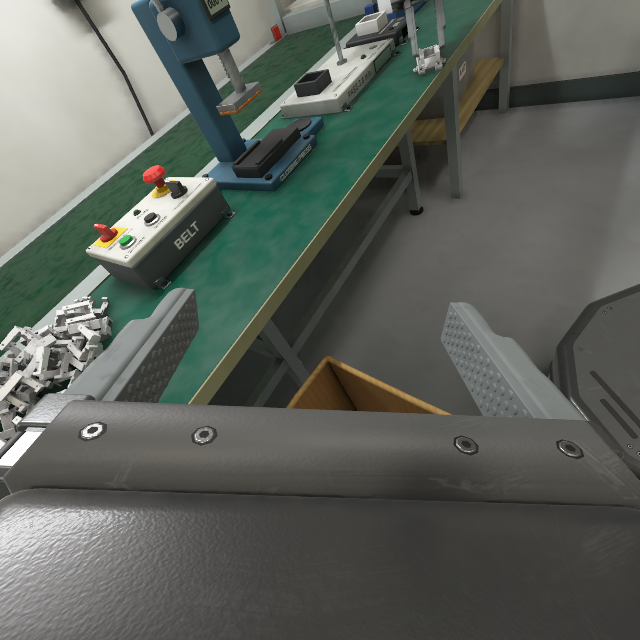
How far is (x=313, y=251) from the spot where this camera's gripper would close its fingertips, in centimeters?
33.9

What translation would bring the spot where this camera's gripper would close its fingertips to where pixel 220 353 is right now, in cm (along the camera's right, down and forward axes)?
(-11.3, 4.0, 24.6)

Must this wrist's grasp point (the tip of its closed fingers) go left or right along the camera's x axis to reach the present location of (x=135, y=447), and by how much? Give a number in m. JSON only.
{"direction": "left", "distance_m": 0.034}

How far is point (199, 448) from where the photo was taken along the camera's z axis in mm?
66

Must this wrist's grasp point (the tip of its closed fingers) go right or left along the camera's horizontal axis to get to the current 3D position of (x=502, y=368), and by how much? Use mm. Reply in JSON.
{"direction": "right", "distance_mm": 58}

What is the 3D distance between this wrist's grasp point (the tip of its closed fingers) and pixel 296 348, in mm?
955

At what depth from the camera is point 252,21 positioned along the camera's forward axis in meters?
1.287

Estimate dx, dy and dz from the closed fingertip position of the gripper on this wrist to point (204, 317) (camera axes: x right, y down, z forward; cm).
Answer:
(-14.7, -0.1, 29.6)

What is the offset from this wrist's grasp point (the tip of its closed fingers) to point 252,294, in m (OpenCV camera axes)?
(-0.086, -0.030, 0.292)

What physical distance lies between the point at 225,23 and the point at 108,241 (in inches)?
13.78

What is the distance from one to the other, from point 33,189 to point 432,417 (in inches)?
45.47

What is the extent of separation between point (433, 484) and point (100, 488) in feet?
0.183

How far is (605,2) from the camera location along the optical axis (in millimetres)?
1465

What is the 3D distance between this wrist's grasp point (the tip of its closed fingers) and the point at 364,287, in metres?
1.312

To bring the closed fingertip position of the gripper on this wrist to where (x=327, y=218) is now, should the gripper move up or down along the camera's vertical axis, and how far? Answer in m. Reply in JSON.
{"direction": "up", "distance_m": 0.139}

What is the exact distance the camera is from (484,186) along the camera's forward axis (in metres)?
1.594

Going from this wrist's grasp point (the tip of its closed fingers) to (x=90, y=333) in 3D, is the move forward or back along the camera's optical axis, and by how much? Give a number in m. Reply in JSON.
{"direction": "forward", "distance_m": 0.300}

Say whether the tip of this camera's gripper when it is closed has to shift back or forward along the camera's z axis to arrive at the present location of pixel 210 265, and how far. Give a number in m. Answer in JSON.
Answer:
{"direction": "forward", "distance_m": 0.367}

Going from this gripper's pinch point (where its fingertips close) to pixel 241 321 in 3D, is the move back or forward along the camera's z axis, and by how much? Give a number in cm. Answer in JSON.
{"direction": "forward", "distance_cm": 26.8}

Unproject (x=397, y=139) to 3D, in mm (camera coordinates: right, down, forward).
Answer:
(129, -300, 606)
